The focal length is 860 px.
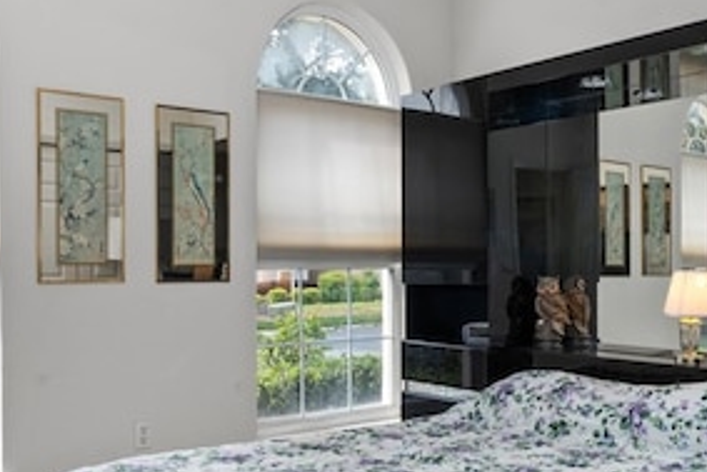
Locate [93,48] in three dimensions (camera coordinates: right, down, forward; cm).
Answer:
(-114, -83, 390)

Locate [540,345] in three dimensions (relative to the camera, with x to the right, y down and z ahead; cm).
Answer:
(95, 56, 430)

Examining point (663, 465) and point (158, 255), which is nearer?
point (663, 465)

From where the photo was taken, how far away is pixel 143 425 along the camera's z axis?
3987 mm

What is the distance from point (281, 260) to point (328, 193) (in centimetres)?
47

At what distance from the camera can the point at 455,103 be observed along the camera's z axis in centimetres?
465

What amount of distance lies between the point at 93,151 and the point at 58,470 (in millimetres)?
1397

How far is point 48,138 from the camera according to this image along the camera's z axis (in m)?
3.78

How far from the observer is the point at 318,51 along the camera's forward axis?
15.7 ft

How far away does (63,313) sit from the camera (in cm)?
379

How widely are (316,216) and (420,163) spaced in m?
0.68

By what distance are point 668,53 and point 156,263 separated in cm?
246

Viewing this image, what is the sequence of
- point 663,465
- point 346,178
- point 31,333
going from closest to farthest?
point 663,465, point 31,333, point 346,178

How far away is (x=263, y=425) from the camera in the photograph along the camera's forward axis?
446cm

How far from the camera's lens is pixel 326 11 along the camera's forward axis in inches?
188

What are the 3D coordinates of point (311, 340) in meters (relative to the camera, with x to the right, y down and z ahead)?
(-0.22, 0.57, 4.68)

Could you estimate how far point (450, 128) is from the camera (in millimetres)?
4738

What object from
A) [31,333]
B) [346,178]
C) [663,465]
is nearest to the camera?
[663,465]

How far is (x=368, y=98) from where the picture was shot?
16.4ft

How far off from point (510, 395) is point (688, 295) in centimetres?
89

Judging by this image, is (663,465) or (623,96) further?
(623,96)

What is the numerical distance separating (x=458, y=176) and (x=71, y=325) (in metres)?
2.17
